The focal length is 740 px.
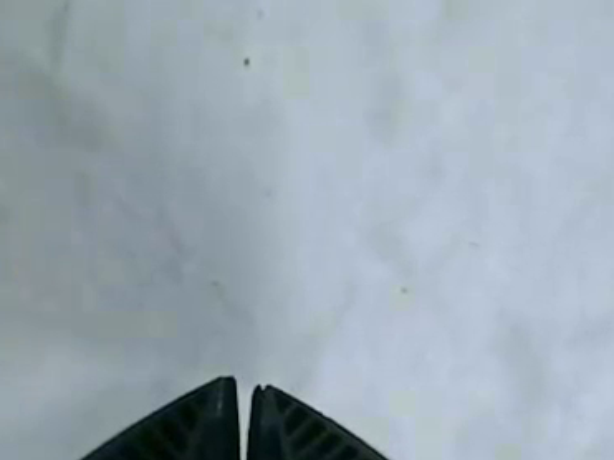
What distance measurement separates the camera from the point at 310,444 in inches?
4.18

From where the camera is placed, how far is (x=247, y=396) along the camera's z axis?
13.3 cm

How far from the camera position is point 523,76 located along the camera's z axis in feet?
0.414

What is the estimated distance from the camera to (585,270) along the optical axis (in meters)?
0.133

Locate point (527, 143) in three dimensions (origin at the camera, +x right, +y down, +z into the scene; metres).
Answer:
(0.037, -0.014, 0.128)

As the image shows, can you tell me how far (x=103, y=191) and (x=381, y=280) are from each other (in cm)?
5.0

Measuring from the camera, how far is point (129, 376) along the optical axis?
13.0cm

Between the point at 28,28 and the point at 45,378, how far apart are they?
0.193 ft

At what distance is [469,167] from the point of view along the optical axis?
12.8cm

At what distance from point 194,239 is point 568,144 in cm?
6.5

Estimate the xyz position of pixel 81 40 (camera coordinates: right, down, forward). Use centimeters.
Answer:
(-3.6, -3.0, 11.9)

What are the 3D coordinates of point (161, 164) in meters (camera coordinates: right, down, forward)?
(-0.024, -0.011, 0.124)

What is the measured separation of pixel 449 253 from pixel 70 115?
6.8 cm

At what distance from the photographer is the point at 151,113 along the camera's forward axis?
12.2cm

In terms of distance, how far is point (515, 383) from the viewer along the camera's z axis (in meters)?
0.137

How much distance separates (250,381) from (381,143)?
48 mm

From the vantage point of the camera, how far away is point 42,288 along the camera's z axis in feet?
0.413

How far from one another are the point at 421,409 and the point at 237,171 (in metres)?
0.055
